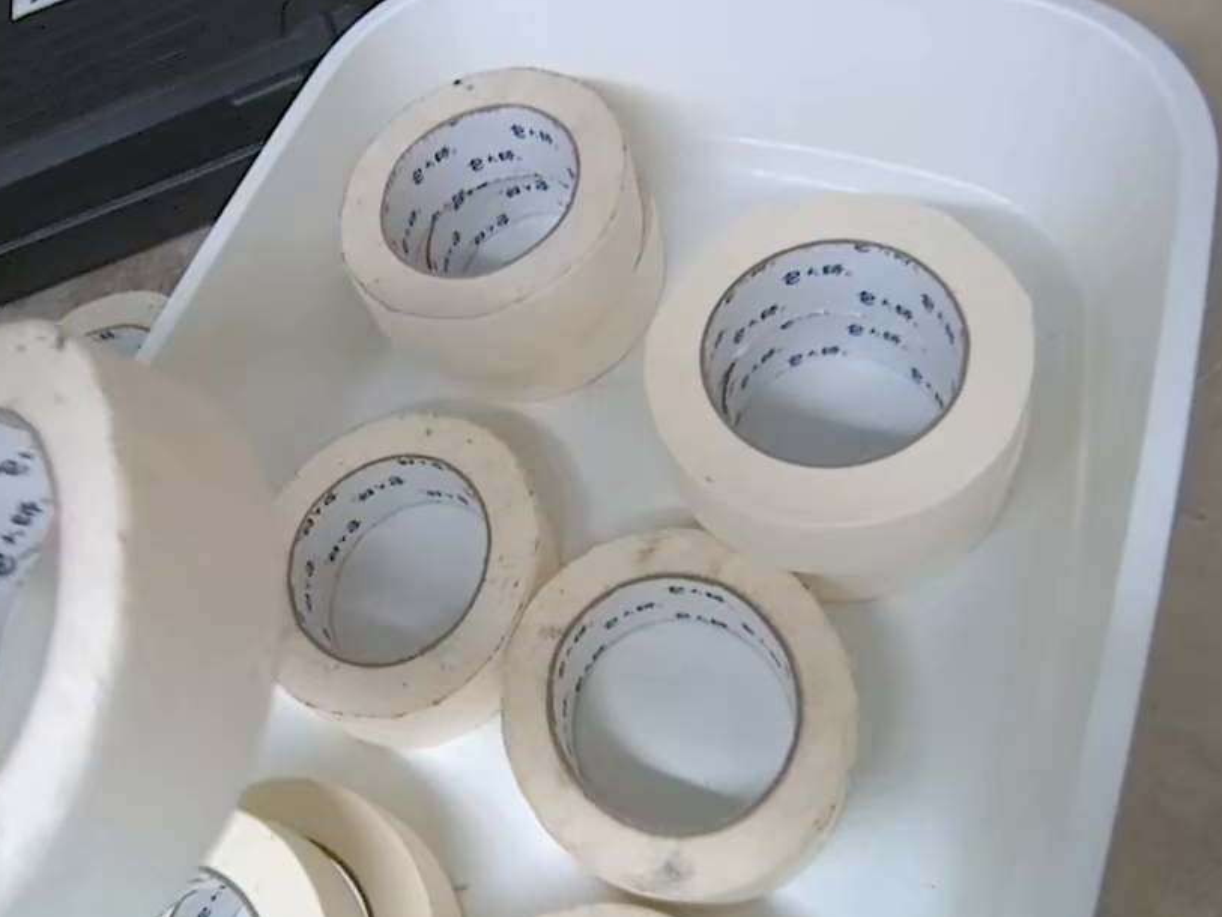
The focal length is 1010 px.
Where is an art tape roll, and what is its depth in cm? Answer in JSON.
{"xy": [842, 281], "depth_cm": 35.2}
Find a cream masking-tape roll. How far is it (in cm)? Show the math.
Location: (672, 576)
Edge pixels: (514, 636), (844, 801)
Apparent size = sqrt((844 - 514)**2 + (801 - 636)**2) = 369 px
True size ~ 11.4 cm
Depth = focal length * true size / apparent size = 1010 * 11.4 / 369 = 31.2 cm
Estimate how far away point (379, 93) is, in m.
0.44
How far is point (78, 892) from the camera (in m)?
0.16
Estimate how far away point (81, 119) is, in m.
0.48
